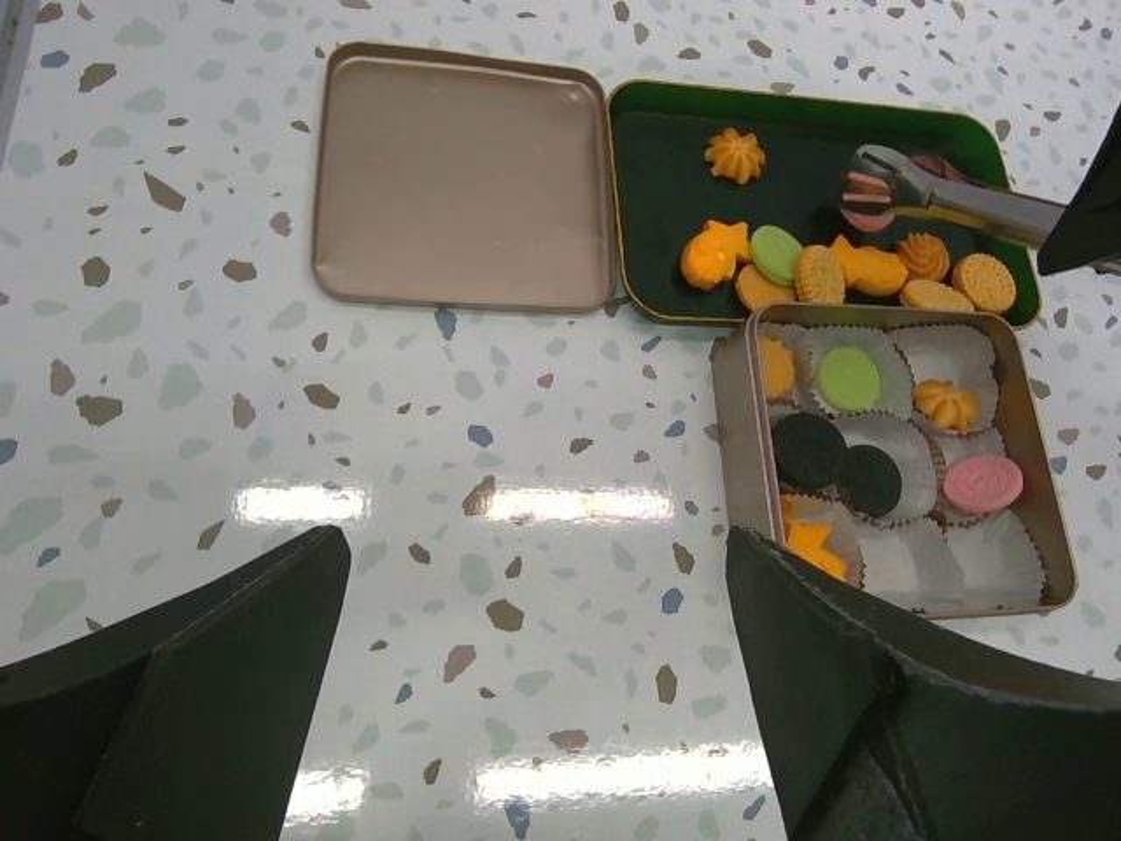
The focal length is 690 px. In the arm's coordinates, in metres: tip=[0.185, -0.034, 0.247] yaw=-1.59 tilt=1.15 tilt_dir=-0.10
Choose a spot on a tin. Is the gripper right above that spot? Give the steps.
Tin: pixel (1043, 508)
Going straight down, the gripper lands at: (473, 599)
Gap right in the image ≈ 0.335 m
Gap up in the image ≈ 0.053 m
Image right, in the arm's axes = (cos(yaw), sin(yaw)) = (cos(-1.59), sin(-1.59)) = (-0.019, -1.000)
Image up, in the arm's axes = (-sin(yaw), cos(yaw)) = (1.000, -0.019)
Move = gap right × image right + gap up × image up = 0.335 × (-0.019, -1.000) + 0.053 × (1.000, -0.019) = (0.047, -0.336) m
New position = tip + move = (0.185, -0.034) + (0.047, -0.336) = (0.232, -0.370) m
Length of the move = √(0.047² + (-0.336)²) = 0.339 m
Lined up (within 0.02 m)? 0.339 ≥ 0.02, so no
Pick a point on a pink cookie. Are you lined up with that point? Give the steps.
Pink cookie: pixel (867, 219)
Going straight down, the gripper lands at: (473, 599)
Gap right in the image ≈ 0.247 m
Gap up in the image ≈ 0.246 m
Image right, in the arm's axes = (cos(yaw), sin(yaw)) = (cos(-1.59), sin(-1.59)) = (-0.019, -1.000)
Image up, in the arm's axes = (-sin(yaw), cos(yaw)) = (1.000, -0.019)
Move = gap right × image right + gap up × image up = 0.247 × (-0.019, -1.000) + 0.246 × (1.000, -0.019) = (0.241, -0.252) m
New position = tip + move = (0.185, -0.034) + (0.241, -0.252) = (0.426, -0.286) m
Length of the move = √(0.241² + (-0.252)²) = 0.349 m
Lined up (within 0.02 m)? 0.349 ≥ 0.02, so no
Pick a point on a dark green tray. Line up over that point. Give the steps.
Dark green tray: pixel (666, 167)
Going straight down, the gripper lands at: (473, 599)
Gap right in the image ≈ 0.120 m
Gap up in the image ≈ 0.295 m
Image right, in the arm's axes = (cos(yaw), sin(yaw)) = (cos(-1.59), sin(-1.59)) = (-0.019, -1.000)
Image up, in the arm's axes = (-sin(yaw), cos(yaw)) = (1.000, -0.019)
Move = gap right × image right + gap up × image up = 0.120 × (-0.019, -1.000) + 0.295 × (1.000, -0.019) = (0.293, -0.126) m
New position = tip + move = (0.185, -0.034) + (0.293, -0.126) = (0.478, -0.160) m
Length of the move = √(0.293² + (-0.126)²) = 0.319 m
Lined up before moving (within 0.02 m)? 0.319 ≥ 0.02, so no
